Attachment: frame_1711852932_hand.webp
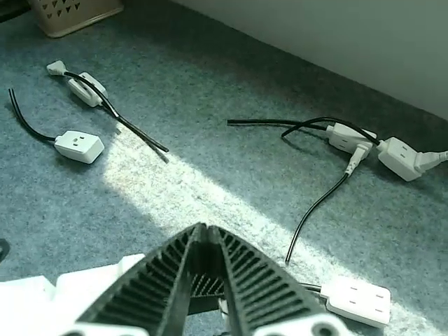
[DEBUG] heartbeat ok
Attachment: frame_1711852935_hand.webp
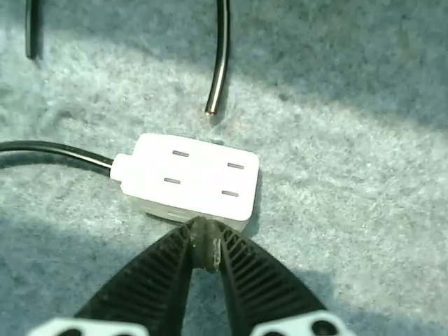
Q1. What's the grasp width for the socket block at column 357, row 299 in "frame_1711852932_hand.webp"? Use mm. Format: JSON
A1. {"value_mm": 34}

